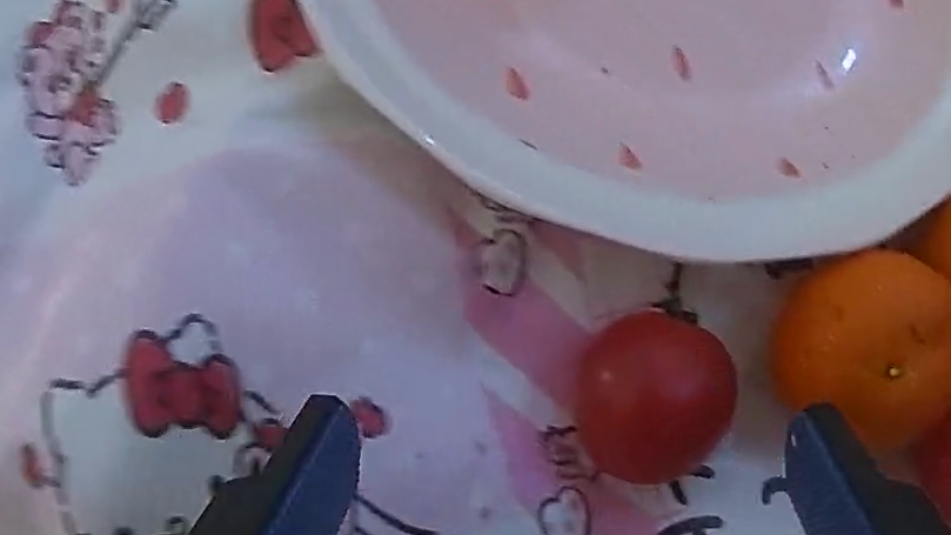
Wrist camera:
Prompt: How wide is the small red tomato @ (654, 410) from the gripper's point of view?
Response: 3.0 cm

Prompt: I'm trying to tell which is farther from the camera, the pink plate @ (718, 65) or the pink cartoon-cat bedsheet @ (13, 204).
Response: the pink plate

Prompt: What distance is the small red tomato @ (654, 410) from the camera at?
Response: 12.5 cm

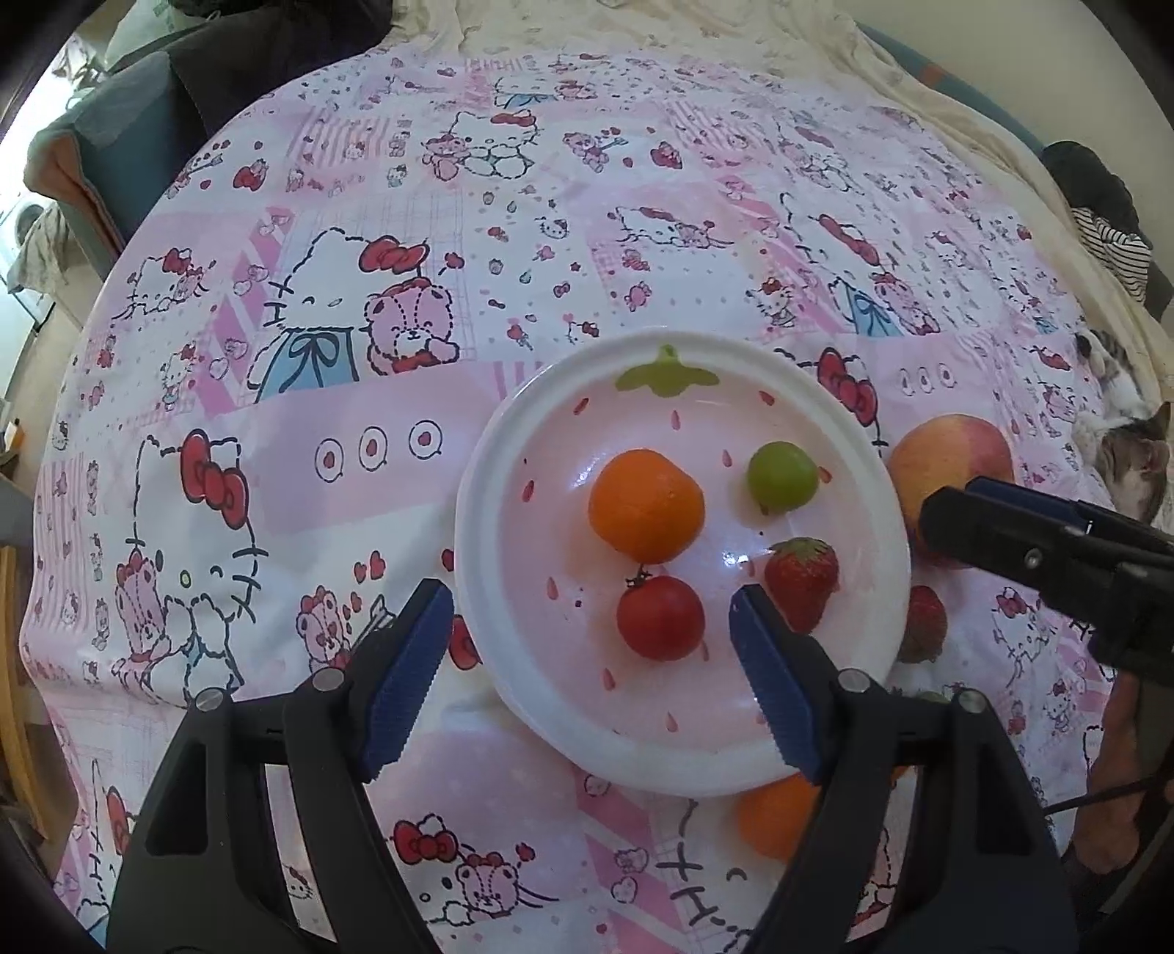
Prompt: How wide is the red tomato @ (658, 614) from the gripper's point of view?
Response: 3.1 cm

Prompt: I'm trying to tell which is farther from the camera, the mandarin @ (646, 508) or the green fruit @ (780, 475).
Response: the green fruit

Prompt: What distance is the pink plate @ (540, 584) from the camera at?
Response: 16.9 cm

